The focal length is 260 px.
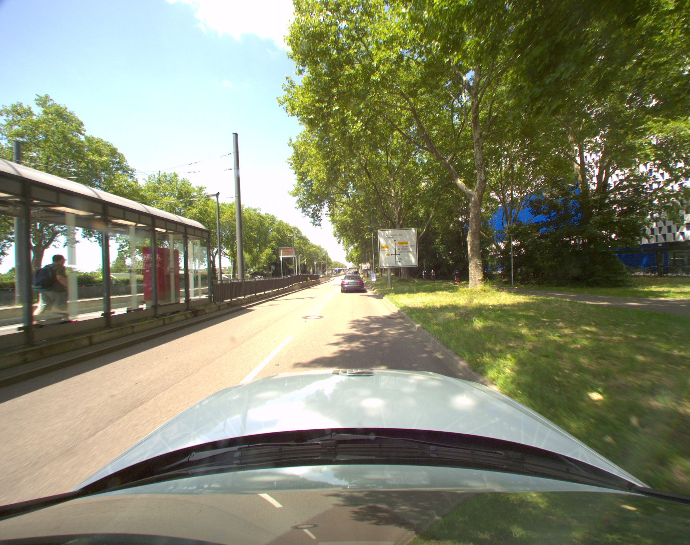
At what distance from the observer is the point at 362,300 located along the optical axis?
14337mm

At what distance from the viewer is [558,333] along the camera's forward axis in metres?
4.91

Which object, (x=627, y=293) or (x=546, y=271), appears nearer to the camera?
(x=627, y=293)

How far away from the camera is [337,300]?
15.1 m

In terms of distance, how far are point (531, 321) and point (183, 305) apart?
9.86m

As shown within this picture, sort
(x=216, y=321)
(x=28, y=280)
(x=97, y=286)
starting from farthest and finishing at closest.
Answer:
(x=97, y=286) > (x=216, y=321) > (x=28, y=280)

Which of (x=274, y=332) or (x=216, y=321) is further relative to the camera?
(x=216, y=321)

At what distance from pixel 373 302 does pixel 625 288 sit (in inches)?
650

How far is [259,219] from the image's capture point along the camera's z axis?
62.5 meters

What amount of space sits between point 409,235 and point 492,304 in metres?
13.2

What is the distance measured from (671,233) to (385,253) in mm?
28610

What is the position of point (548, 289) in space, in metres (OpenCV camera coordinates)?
(13.85, 1.31, 17.98)

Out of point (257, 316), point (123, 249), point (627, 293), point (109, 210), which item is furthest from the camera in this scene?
point (123, 249)

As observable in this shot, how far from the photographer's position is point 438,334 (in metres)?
5.55

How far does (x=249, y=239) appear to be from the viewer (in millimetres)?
56108

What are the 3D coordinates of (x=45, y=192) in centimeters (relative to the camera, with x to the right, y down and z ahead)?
(-554, -141, 471)

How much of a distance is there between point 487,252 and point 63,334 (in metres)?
47.1

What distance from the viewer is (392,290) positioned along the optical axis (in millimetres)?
17445

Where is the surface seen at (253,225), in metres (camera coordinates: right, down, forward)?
(-23.17, -10.75, 62.32)

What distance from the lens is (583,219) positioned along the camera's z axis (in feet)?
62.8

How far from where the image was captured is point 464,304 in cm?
964

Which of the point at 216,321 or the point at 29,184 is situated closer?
the point at 29,184

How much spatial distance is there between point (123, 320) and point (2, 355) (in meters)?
2.26
